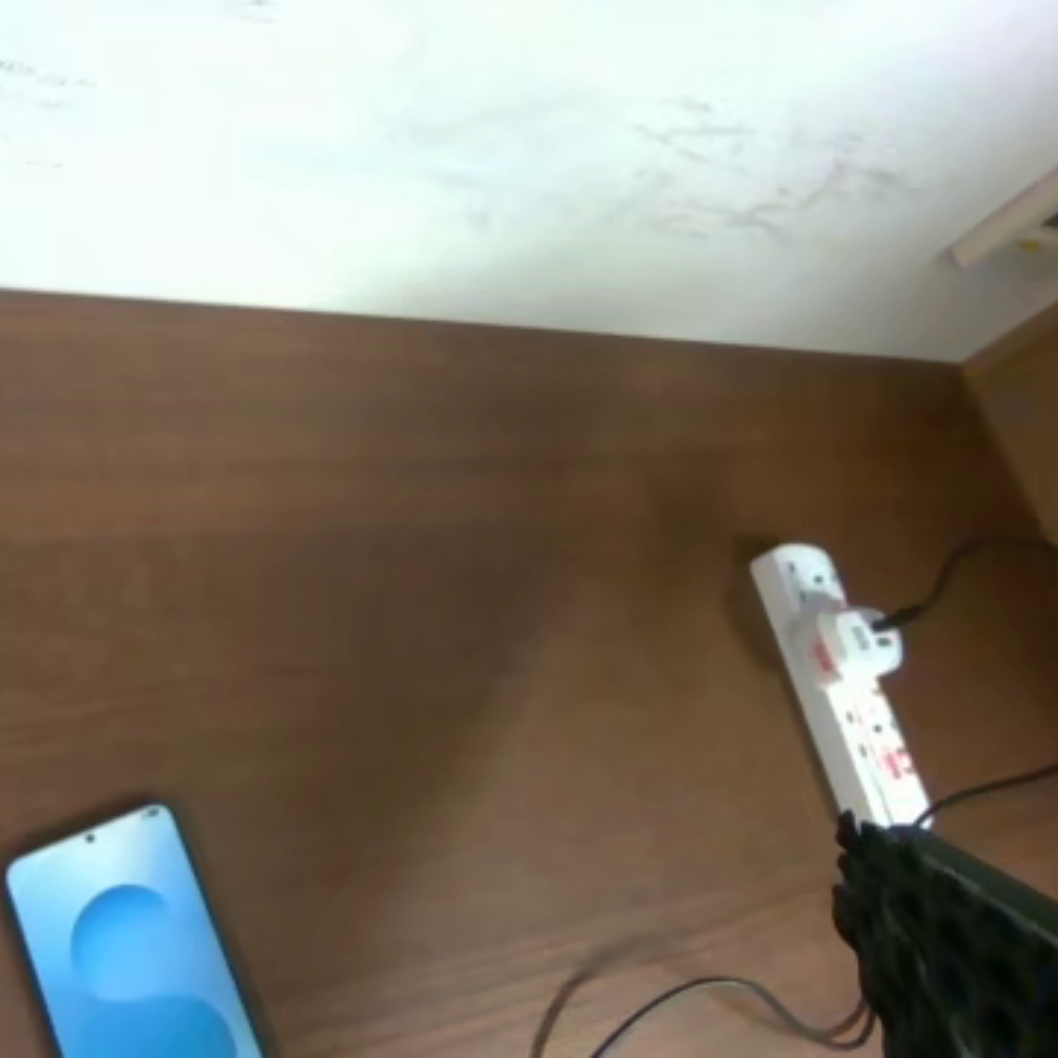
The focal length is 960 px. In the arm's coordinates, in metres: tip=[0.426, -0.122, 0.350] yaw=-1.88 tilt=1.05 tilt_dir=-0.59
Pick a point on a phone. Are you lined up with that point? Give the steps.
Phone: at (142, 997)
Spot straight below the gripper: (35, 1025)
Error right in the image: about 0.039 m
Error up in the image: about 0.012 m
Image right, in the arm's axes = (cos(yaw), sin(yaw)) = (cos(-1.88), sin(-1.88)) = (-0.304, -0.953)
Image up, in the arm's axes = (-sin(yaw), cos(yaw)) = (0.953, -0.304)
Move = error right * image right + error up * image up = 0.039 * (-0.304, -0.953) + 0.012 * (0.953, -0.304) = (0.000, -0.041) m
Goal = tip + move = (0.426, -0.122) + (0.000, -0.041) = (0.426, -0.163) m
Distance to move = sqrt(0.000^2 + (-0.041)^2) = 0.041 m
Lined up (within 0.02 m)? 0.041 >= 0.02, so no
